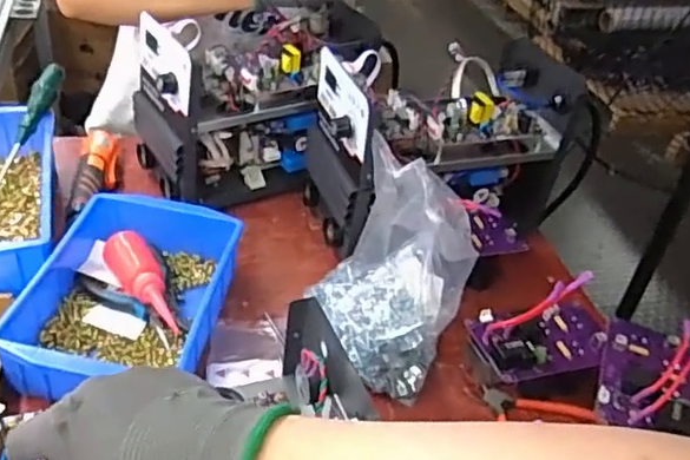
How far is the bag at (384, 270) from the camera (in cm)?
67.7
